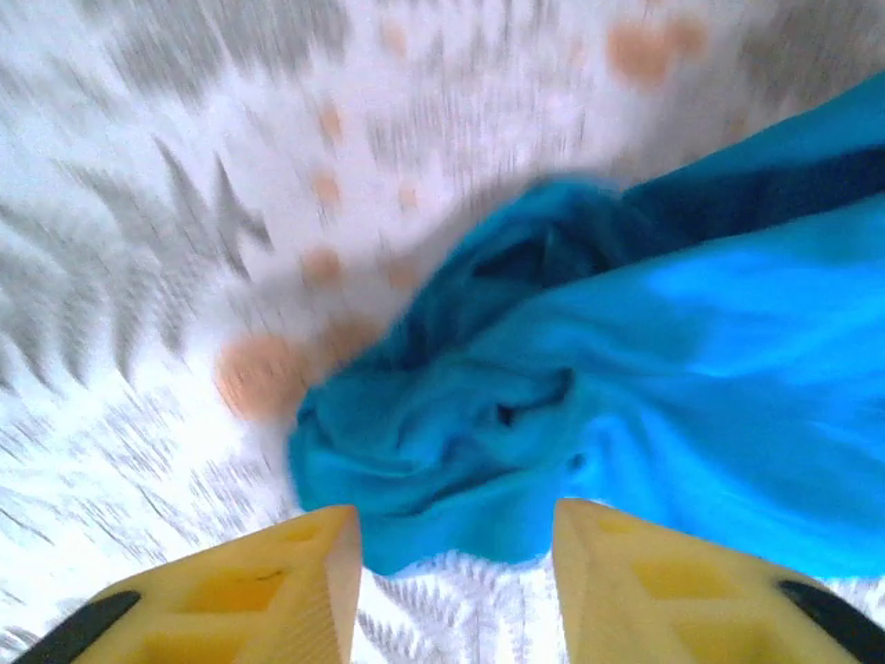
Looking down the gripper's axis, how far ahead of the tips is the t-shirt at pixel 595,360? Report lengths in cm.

11.5 cm

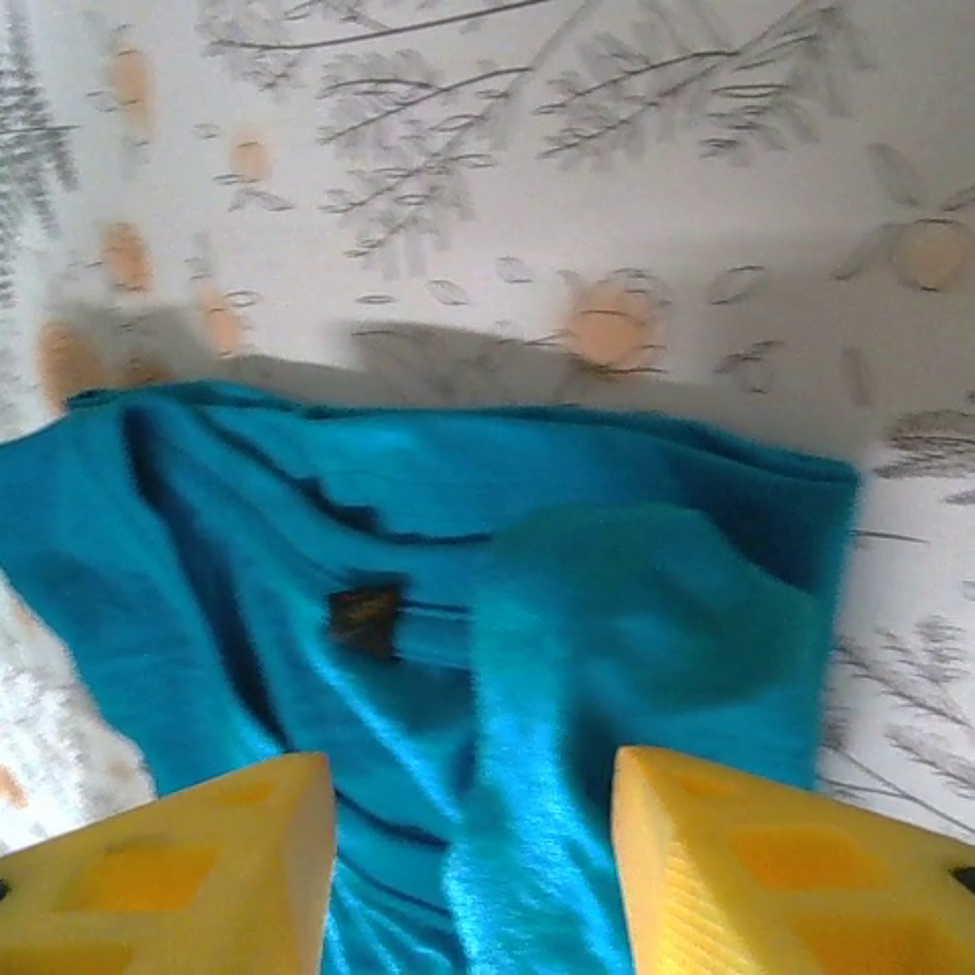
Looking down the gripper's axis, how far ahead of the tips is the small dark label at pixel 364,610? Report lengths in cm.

6.3 cm

